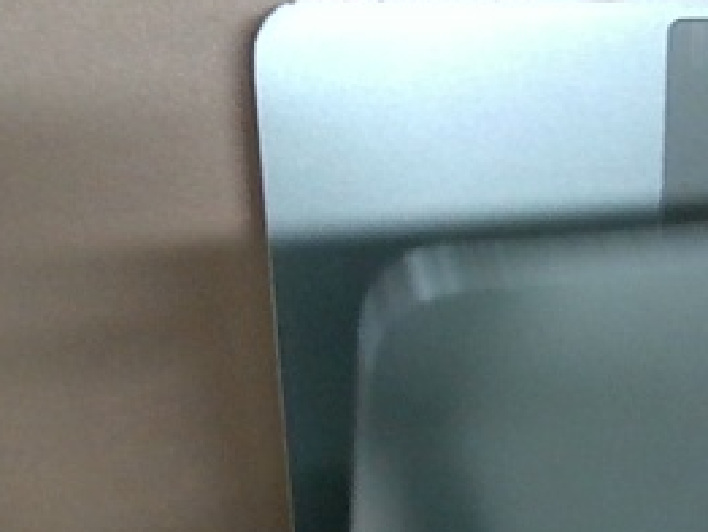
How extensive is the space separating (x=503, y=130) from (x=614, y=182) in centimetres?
2.7

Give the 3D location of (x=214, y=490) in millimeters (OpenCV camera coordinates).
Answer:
(-28, 47, 223)

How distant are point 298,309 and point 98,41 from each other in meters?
0.060

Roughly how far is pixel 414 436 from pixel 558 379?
3.0 centimetres

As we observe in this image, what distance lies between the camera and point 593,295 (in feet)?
0.654

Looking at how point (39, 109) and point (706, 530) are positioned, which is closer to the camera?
point (39, 109)

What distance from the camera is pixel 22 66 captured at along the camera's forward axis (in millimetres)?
198

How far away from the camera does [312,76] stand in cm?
20.1

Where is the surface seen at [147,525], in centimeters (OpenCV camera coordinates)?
(-4.1, 5.3, 22.2)

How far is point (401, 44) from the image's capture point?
20.3 cm

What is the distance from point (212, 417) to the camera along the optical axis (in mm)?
219

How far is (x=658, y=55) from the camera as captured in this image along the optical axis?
21.3 centimetres

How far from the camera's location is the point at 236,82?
0.672 feet

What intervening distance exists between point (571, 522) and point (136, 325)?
9.6 centimetres

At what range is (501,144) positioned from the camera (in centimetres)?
21.1

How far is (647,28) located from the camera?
0.211m

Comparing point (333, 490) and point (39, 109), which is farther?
point (333, 490)

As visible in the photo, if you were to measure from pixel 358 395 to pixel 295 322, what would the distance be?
2.2cm

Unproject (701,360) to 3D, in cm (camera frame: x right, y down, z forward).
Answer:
(7.2, 1.9, 20.8)
